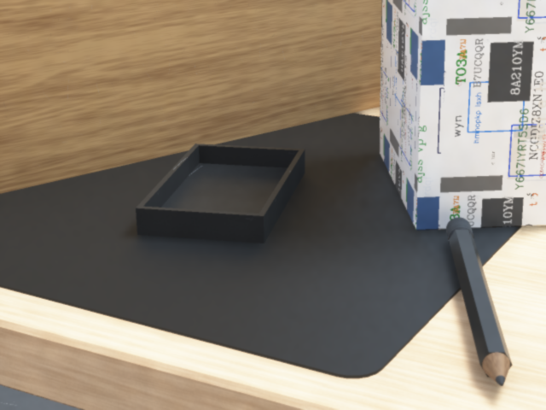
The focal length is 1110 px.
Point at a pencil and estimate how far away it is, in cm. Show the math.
Pixel: (479, 301)
Endpoints: (465, 306), (491, 297)
Size in pixels = sqrt((491 - 465)^2 + (306 - 297)^2) = 28 px
Actual size: about 1.0 cm
Depth = focal length * actual size / size in pixels = 1110 * 1.0 / 28 = 39.6 cm
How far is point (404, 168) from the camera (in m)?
0.504
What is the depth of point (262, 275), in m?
0.440
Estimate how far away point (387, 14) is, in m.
0.536
